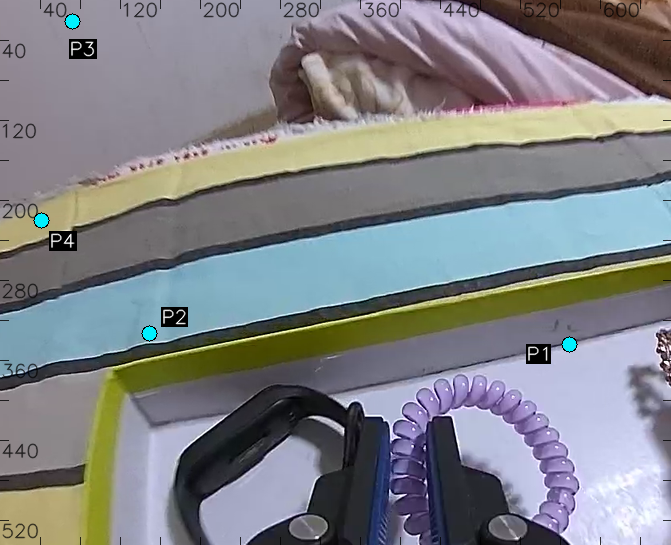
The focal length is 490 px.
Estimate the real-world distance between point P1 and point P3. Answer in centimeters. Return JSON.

{"value_cm": 111.3}

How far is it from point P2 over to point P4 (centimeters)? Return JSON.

{"value_cm": 14.8}

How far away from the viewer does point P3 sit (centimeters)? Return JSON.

{"value_cm": 85.1}

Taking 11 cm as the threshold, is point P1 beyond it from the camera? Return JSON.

{"value": true}

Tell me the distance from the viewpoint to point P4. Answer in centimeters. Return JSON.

{"value_cm": 27.7}

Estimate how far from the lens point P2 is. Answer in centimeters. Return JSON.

{"value_cm": 20.1}

